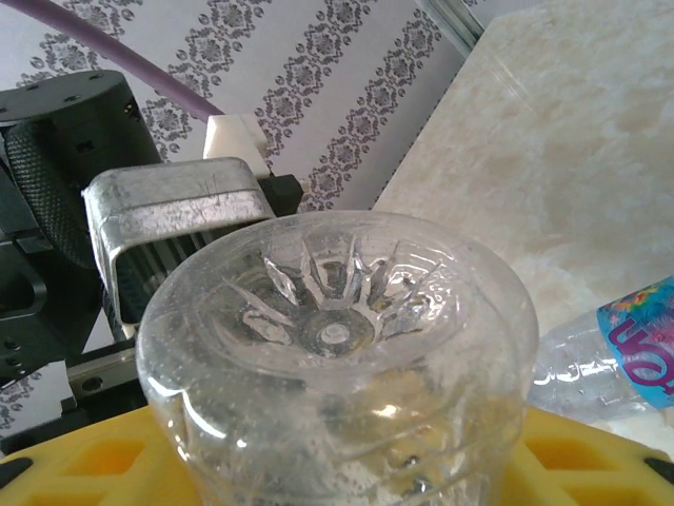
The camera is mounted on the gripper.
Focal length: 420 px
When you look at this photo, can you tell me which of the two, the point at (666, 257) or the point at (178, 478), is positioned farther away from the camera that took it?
point at (666, 257)

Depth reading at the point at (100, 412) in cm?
13.8

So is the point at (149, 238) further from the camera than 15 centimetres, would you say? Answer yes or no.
no

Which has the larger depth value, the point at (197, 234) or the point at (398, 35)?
point at (398, 35)

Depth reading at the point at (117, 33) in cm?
55.4

